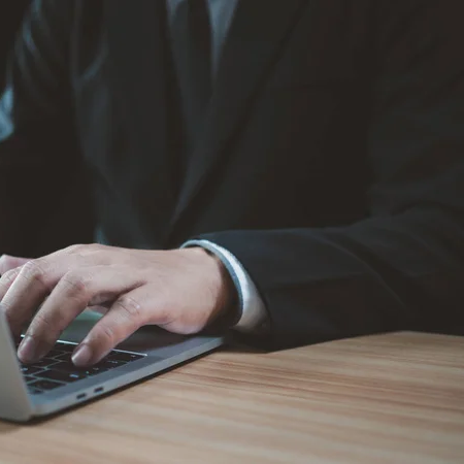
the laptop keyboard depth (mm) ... 664
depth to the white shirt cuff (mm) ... 763
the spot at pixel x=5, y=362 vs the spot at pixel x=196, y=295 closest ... spot at pixel x=5, y=362
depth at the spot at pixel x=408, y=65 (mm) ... 979
